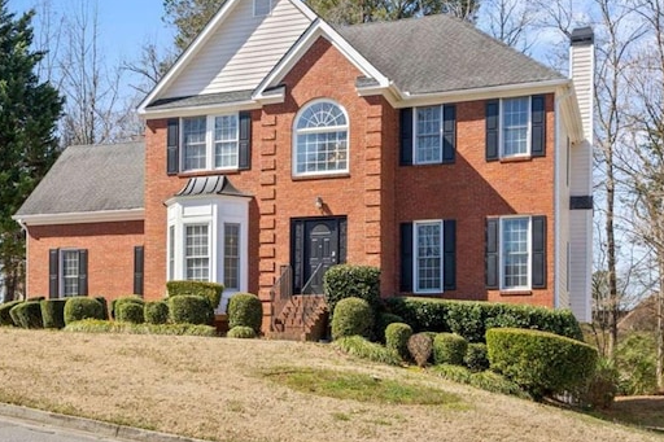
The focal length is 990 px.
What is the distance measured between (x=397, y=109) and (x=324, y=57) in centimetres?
236

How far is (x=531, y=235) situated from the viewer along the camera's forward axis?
2457 cm

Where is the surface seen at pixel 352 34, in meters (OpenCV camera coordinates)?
(0.60, -5.61, 29.72)

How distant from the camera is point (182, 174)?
27775mm

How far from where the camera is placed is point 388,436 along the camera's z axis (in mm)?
13756

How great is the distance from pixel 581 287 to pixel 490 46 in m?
7.19

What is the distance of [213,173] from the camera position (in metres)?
27.4

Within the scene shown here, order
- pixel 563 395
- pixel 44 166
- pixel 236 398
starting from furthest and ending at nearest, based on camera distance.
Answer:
pixel 44 166, pixel 563 395, pixel 236 398

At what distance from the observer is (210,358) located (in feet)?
62.0

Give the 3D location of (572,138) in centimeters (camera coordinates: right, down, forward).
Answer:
(693, -239, 2874)

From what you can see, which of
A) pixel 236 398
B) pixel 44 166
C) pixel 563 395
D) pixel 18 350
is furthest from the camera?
pixel 44 166

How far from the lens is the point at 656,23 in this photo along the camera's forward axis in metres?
36.6

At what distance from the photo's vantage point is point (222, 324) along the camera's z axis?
2514cm

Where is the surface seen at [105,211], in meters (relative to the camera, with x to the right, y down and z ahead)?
(-7.08, -0.28, 30.80)

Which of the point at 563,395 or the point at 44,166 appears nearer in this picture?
the point at 563,395

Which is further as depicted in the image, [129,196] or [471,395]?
[129,196]

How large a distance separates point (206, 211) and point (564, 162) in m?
9.73

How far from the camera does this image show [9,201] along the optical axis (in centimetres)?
3801

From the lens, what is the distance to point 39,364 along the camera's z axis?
1714 centimetres

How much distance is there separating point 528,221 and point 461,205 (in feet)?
5.71

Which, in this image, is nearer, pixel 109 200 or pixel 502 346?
pixel 502 346

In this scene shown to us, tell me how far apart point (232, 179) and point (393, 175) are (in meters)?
4.49

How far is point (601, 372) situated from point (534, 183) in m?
5.17
